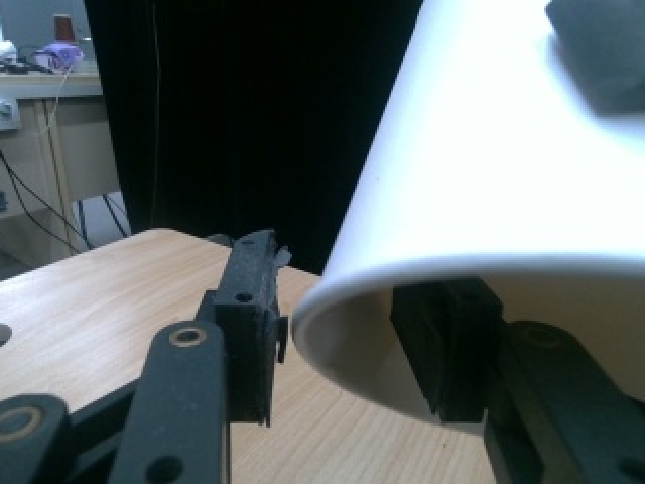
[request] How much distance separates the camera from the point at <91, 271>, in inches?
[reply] Its depth is about 16.7 in.
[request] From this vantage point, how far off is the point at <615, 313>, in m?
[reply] 0.101 m, roughly.
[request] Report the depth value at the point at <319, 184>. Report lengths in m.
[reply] The camera is 1.198 m from the point at <319, 184>.
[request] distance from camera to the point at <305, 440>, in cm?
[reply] I'd say 24.9 cm.
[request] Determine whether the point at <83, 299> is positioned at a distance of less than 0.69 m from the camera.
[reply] yes
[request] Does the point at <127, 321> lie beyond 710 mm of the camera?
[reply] no
